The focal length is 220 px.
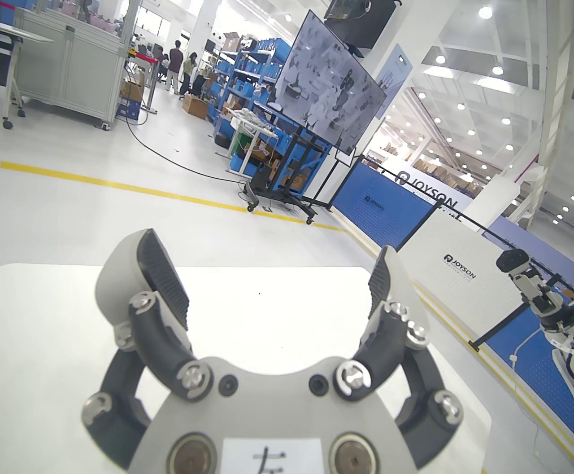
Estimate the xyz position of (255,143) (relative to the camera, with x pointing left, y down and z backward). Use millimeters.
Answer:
(333, -1363, -3093)

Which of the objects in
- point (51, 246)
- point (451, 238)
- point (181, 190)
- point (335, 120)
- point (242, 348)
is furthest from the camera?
point (451, 238)

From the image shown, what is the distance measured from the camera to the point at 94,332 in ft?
0.86

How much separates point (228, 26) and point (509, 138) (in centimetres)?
778.9

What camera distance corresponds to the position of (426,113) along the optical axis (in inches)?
234.78

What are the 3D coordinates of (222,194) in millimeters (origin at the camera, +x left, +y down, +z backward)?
(632, -493, -2412)

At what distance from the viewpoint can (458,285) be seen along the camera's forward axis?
2558 mm

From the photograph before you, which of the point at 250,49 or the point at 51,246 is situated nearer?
the point at 51,246

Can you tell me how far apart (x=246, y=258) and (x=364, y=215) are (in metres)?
2.48

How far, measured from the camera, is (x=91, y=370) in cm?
23.4

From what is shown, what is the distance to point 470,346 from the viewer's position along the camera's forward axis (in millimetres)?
2424

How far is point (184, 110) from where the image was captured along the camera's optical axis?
184.09 inches

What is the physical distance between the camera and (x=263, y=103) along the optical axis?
346.1 cm

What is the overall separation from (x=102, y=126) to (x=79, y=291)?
287.9 cm

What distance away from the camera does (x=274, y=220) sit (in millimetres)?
2547

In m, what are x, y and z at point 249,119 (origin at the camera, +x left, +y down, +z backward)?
(0.396, -1.602, -2.863)

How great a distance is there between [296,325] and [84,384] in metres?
0.35

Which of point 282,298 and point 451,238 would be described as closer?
point 282,298

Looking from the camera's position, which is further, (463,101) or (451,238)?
(463,101)

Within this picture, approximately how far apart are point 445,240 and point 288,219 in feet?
6.65

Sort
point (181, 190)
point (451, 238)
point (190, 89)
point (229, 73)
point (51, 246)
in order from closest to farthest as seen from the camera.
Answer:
point (51, 246) < point (181, 190) < point (451, 238) < point (229, 73) < point (190, 89)

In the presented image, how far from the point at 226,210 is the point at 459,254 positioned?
282.2 centimetres

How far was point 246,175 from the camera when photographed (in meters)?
3.22
